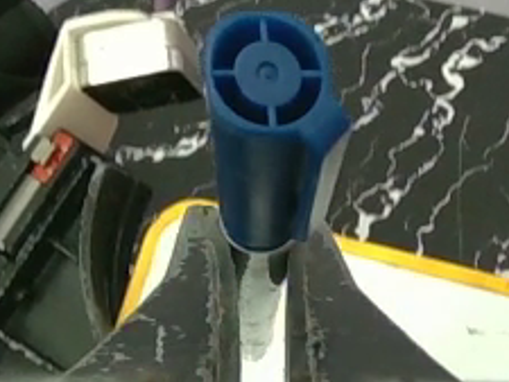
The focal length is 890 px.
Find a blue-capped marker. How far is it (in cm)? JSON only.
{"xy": [277, 114], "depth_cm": 8.2}
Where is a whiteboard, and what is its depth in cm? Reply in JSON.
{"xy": [498, 331], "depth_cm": 29.5}
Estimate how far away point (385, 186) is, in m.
0.579
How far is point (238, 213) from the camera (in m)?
0.101
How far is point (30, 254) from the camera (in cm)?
33.2
